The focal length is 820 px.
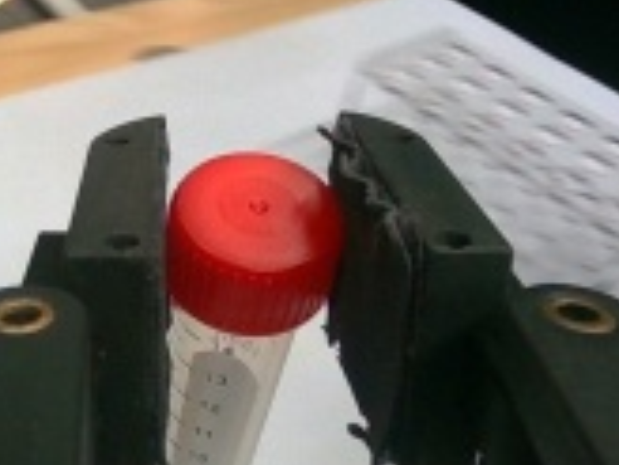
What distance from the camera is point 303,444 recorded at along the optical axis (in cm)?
33.1

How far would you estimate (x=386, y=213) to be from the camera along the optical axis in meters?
0.08

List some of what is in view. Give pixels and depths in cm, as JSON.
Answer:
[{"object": "red-capped tube", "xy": [232, 349], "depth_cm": 9.4}]

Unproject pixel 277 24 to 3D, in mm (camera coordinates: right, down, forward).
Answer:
(-26, -160, 624)

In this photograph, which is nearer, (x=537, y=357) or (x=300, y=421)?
(x=537, y=357)

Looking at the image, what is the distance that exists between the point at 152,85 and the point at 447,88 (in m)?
0.18

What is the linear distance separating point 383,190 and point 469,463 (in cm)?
2.7

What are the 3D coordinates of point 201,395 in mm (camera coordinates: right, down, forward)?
(-13, 20, 101)

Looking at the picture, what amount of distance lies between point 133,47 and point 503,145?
27.7cm

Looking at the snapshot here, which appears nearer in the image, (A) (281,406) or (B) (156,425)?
(B) (156,425)

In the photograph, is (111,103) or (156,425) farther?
(111,103)

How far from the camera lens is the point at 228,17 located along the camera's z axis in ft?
2.02

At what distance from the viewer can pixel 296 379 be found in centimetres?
35.2

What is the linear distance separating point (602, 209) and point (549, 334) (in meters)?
0.32

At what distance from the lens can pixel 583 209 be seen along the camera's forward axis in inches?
14.60

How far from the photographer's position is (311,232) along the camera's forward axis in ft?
0.29

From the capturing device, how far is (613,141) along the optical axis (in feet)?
1.37

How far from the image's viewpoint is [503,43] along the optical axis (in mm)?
627
